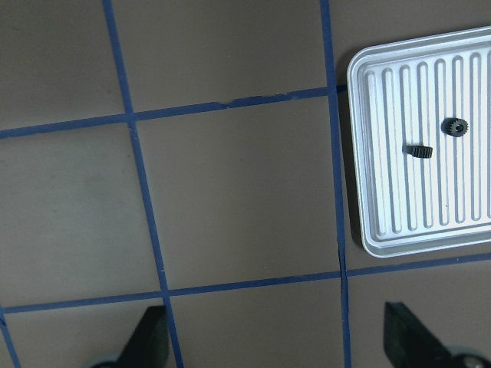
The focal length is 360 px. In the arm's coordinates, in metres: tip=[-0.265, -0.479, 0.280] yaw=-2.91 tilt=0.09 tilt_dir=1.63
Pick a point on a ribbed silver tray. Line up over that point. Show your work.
Ribbed silver tray: at (423, 205)
Going straight down, the gripper lands at: (260, 184)
Error right in the picture ≈ 0.205 m
Error up in the picture ≈ -0.031 m
Picture right, in the arm's axes = (cos(yaw), sin(yaw)) = (cos(-2.91), sin(-2.91)) = (-0.973, -0.230)
Picture up, in the arm's axes = (-sin(yaw), cos(yaw)) = (0.230, -0.973)
Move = error right × picture right + error up × picture up = 0.205 × (-0.973, -0.230) + (-0.031) × (0.230, -0.973) = (-0.207, -0.017) m
Goal = tip + move = (-0.265, -0.479) + (-0.207, -0.017) = (-0.472, -0.496) m
Distance to move = √((-0.207)² + (-0.017)²) = 0.208 m
Lined up already (within 0.02 m)? 0.208 ≥ 0.02, so no
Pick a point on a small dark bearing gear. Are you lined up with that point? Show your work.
Small dark bearing gear: at (456, 126)
Going straight down, the gripper lands at: (260, 184)
Error right in the picture ≈ 0.231 m
Error up in the picture ≈ 0.066 m
Picture right, in the arm's axes = (cos(yaw), sin(yaw)) = (cos(-2.91), sin(-2.91)) = (-0.973, -0.230)
Picture up, in the arm's axes = (-sin(yaw), cos(yaw)) = (0.230, -0.973)
Move = error right × picture right + error up × picture up = 0.231 × (-0.973, -0.230) + 0.066 × (0.230, -0.973) = (-0.210, -0.117) m
Goal = tip + move = (-0.265, -0.479) + (-0.210, -0.117) = (-0.475, -0.596) m
Distance to move = √((-0.210)² + (-0.117)²) = 0.240 m
Lined up (within 0.02 m)? 0.240 ≥ 0.02, so no
